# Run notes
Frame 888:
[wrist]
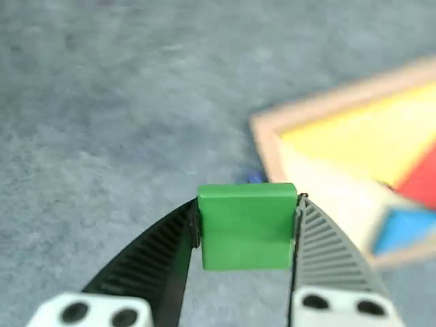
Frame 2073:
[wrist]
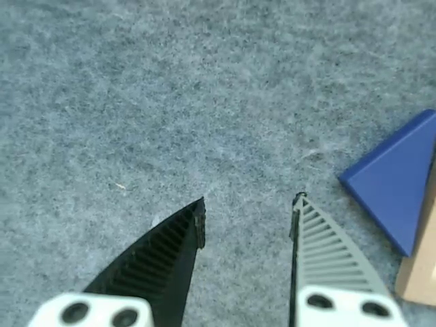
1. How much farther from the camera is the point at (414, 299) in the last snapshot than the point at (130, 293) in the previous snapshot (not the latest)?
2.3 inches.
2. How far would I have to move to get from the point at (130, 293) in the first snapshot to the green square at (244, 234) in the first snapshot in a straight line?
2.2 inches.
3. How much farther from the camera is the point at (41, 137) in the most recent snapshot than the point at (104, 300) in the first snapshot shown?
2.7 inches.
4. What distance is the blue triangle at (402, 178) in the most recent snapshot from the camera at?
5.1 inches.
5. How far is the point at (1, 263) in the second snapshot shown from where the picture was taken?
6.1 inches.
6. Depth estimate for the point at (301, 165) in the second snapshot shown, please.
5.5 inches.
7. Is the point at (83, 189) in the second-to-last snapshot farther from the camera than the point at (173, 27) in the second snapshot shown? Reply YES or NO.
YES.
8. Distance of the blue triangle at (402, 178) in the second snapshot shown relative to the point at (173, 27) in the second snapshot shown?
4.6 inches.
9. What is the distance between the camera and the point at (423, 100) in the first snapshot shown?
5.5 inches.
